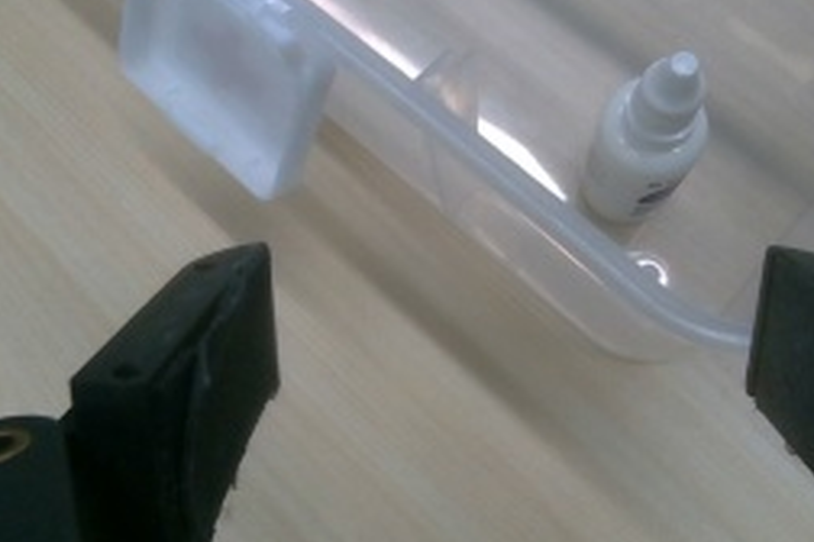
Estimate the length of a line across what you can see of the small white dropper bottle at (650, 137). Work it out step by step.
Real span ≈ 2.8 cm
Opposite edges: (605, 115), (695, 160)
Span in pixels = sqrt((695 - 605)^2 + (160 - 115)^2) = 101 px
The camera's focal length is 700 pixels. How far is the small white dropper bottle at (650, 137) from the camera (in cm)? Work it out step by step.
Depth = focal length * real span / span in pixels = 700 * 2.8 / 101 = 19.4 cm
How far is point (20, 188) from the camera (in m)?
0.261
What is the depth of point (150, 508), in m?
0.068
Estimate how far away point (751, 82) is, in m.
0.257
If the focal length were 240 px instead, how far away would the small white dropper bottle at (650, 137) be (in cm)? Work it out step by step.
Depth = focal length * real span / span in pixels = 240 * 2.8 / 101 = 6.7 cm
